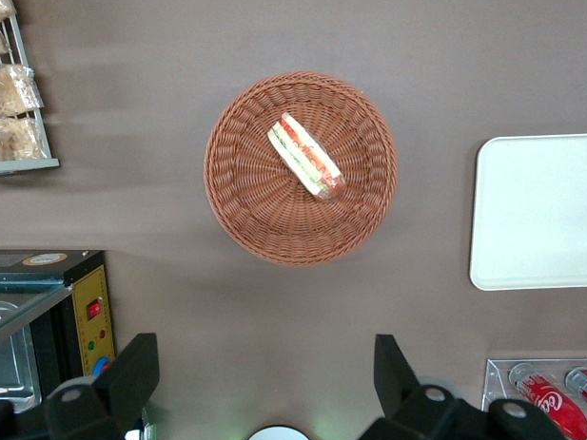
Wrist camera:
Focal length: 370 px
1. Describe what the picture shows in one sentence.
A wrapped sandwich-like item sits in a round woven basket on a grey-brown surface, with a white tray and red drink containers to the right, a black and yellow appliance at lower left, a rack of packaged food at upper left, and dark gripper parts along the bottom edge.
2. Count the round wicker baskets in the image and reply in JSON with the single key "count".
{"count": 1}
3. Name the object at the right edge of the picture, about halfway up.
a white rectangular tray
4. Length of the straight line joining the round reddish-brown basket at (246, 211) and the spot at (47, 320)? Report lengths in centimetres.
From the round reddish-brown basket at (246, 211) to the spot at (47, 320) it is 32.8 centimeters.
